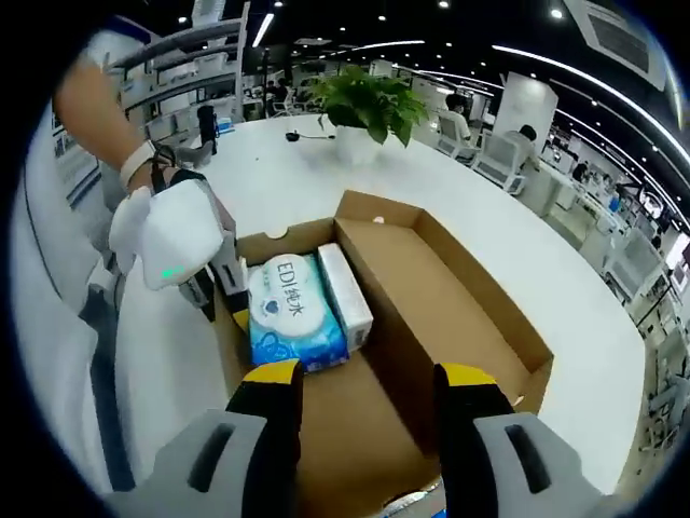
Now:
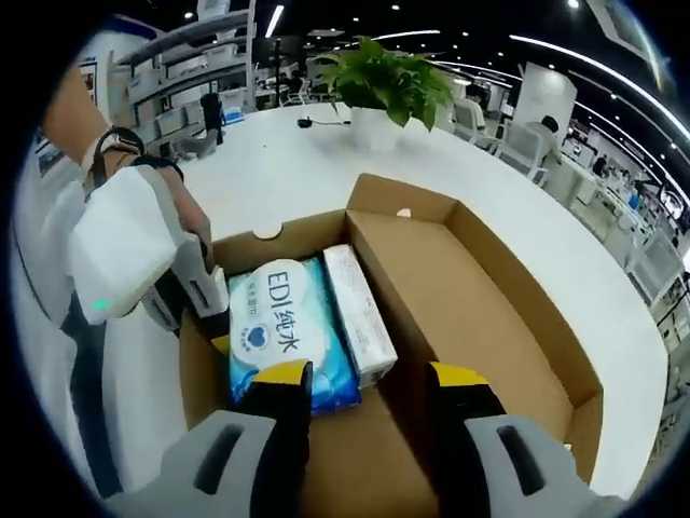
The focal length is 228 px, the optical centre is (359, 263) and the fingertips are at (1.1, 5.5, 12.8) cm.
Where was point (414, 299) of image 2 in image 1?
[388, 283]
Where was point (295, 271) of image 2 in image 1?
[298, 262]
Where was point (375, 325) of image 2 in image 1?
[357, 298]
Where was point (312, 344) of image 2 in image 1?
[313, 311]
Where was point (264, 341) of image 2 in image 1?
[278, 309]
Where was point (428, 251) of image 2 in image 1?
[397, 248]
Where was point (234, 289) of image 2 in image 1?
[252, 274]
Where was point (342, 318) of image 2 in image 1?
[333, 295]
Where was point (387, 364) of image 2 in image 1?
[366, 323]
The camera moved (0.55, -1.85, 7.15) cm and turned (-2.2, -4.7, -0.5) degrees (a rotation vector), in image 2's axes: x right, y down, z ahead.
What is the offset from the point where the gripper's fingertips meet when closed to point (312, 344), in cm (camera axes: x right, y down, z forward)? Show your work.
In image 1: (313, 311)
Lens distortion: too large to triangulate
Depth by eye: about 14.8 cm
Right of the camera: about -3.3 cm
Down from the camera: about 5.6 cm
From the fingertips = (right, down, depth) - fingertips = (-3.3, 5.6, 14.8) - (1.1, 5.5, 12.8) = (-4.4, 0.1, 2.0) cm
Between the fingers? no
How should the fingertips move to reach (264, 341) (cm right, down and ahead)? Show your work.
In image 1: (278, 309)
Lens distortion: too large to triangulate
Depth by eye: about 14.6 cm
Right of the camera: about -6.8 cm
Down from the camera: about 5.6 cm
From the fingertips = (right, down, depth) - fingertips = (-6.8, 5.6, 14.6) - (1.1, 5.5, 12.8) = (-7.9, 0.1, 1.8) cm
Between the fingers? no
